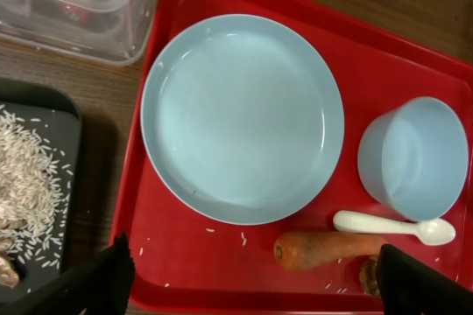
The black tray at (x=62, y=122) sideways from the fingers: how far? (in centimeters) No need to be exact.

15 centimeters to the left

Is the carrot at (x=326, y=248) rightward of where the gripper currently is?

yes

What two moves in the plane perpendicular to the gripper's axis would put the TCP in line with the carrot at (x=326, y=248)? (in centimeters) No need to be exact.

7 centimeters to the right, 11 centimeters down

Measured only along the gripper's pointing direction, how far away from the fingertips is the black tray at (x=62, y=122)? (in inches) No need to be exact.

6 inches

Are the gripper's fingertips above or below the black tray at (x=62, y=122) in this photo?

below

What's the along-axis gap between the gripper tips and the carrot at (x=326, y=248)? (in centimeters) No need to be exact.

13 centimeters

